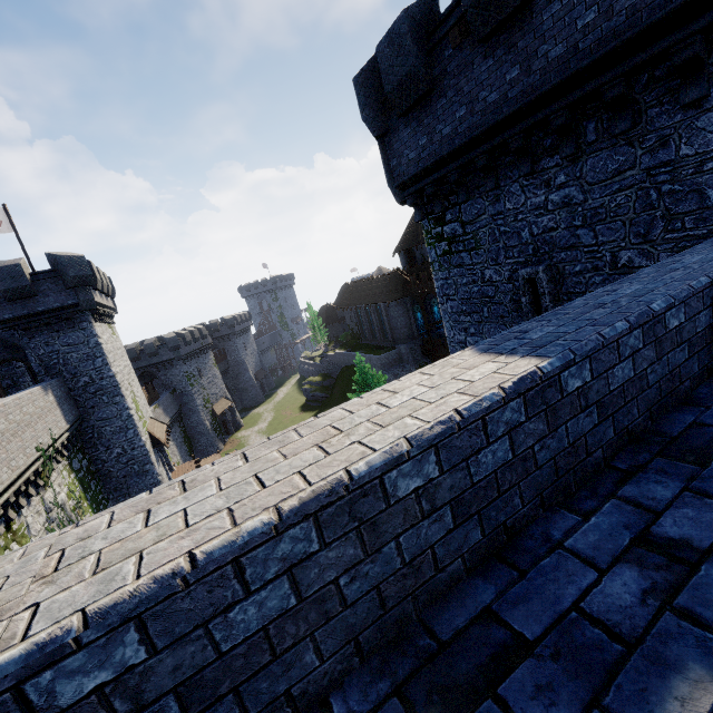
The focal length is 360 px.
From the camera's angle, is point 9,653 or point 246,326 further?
point 246,326

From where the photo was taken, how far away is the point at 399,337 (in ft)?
154

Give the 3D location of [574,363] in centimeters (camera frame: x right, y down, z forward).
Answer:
(156, 5, 255)

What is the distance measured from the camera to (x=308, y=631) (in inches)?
67.6

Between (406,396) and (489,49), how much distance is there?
8.94 metres

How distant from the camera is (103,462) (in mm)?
22672

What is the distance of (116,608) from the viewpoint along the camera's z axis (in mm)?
1351

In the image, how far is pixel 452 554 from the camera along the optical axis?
2.13 meters

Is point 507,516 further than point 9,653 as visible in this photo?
Yes

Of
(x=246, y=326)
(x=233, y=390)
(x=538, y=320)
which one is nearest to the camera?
(x=538, y=320)

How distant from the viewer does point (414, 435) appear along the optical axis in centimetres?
198

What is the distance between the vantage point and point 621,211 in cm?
703

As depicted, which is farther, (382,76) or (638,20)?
(382,76)

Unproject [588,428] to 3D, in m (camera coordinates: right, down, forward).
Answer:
(1.75, 0.54, 2.69)

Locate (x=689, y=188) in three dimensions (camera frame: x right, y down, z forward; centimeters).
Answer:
(568, -286, 609)

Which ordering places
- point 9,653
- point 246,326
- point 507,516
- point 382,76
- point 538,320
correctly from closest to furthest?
point 9,653
point 507,516
point 538,320
point 382,76
point 246,326

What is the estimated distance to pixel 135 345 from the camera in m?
45.6

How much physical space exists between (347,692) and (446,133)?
10931 millimetres

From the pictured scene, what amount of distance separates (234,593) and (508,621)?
1.43 meters

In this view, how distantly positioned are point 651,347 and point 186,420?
170 feet

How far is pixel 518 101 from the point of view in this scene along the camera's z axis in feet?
24.7

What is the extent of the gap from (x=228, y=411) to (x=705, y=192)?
5795 cm

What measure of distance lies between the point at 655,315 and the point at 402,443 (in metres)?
2.67
